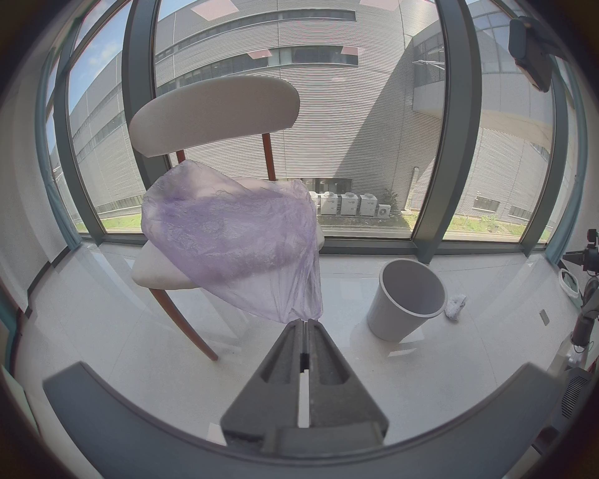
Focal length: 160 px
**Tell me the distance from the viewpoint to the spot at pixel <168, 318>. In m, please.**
The depth is 0.551 m.

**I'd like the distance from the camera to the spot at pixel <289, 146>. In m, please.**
Close to 0.674 m.

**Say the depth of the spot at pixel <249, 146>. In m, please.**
About 0.678 m.

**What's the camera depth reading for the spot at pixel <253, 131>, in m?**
It's 0.406 m away.

